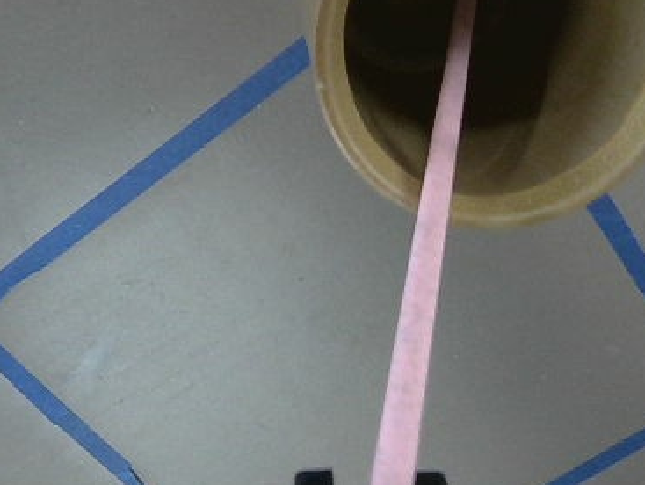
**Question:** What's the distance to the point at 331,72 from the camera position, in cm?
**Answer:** 17.1

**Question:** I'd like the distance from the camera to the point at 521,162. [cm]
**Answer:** 20.3

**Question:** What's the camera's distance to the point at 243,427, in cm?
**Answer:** 36.8

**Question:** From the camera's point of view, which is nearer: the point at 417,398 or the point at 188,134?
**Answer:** point at 417,398

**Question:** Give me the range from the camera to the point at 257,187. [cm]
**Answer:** 31.7

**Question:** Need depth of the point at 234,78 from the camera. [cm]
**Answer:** 29.7

